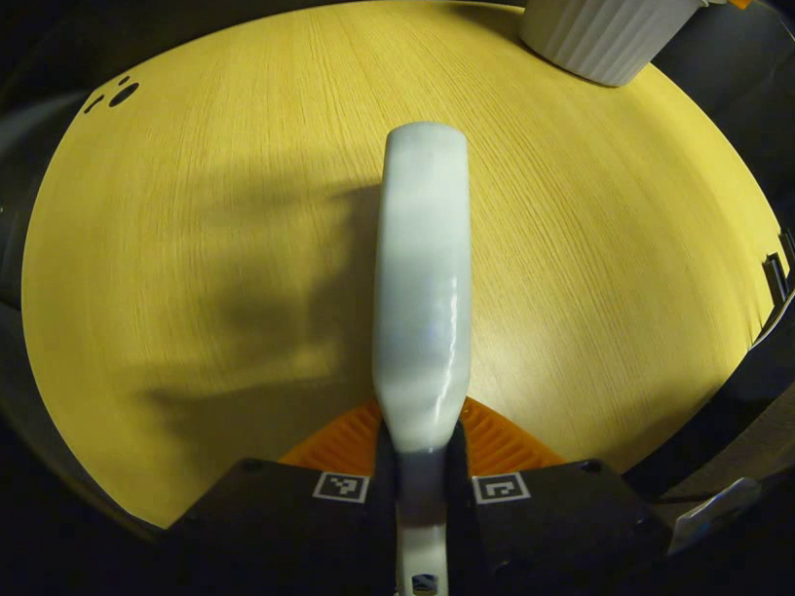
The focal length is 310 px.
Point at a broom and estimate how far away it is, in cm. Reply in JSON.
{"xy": [423, 270], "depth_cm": 10.5}
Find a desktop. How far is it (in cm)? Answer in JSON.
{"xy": [574, 241], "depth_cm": 19.3}
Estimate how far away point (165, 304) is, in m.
0.148
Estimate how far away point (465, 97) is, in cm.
22.0
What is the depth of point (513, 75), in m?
0.240
